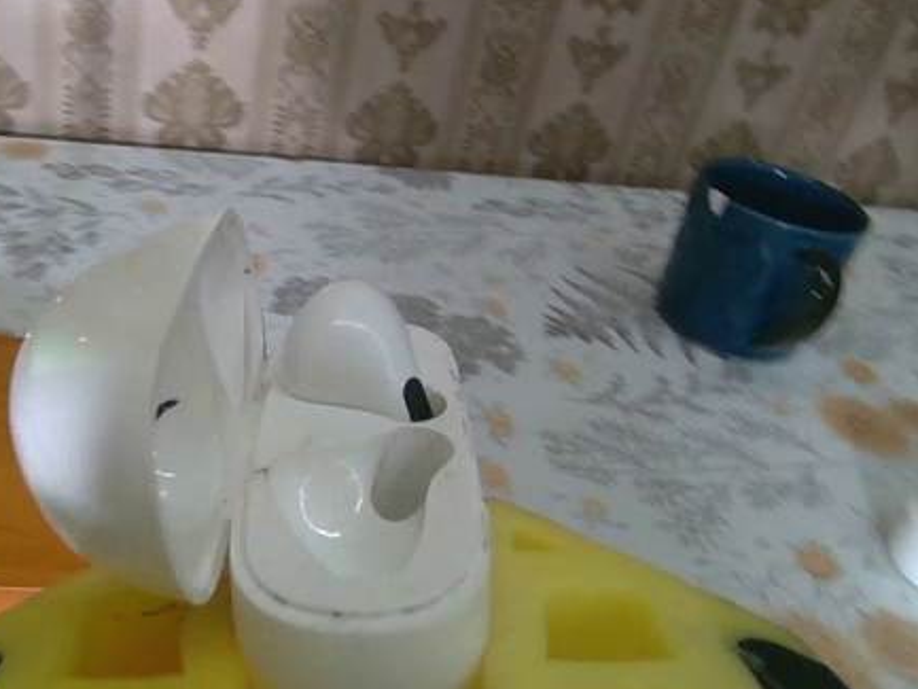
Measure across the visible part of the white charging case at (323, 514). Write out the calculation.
Real size ≈ 4.4 cm
Edges: (90, 269), (474, 673)
Size in the image = sqrt((474 - 90)^2 + (673 - 269)^2) = 557 px
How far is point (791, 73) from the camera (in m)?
0.639
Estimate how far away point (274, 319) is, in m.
0.410
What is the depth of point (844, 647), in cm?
29.3
